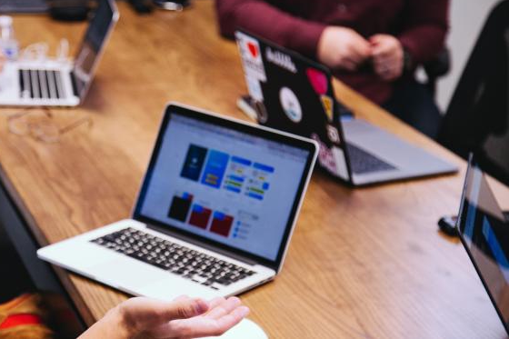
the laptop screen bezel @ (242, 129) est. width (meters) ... 0.25
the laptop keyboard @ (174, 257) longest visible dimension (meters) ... 0.26
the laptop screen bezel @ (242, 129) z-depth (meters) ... 2.05
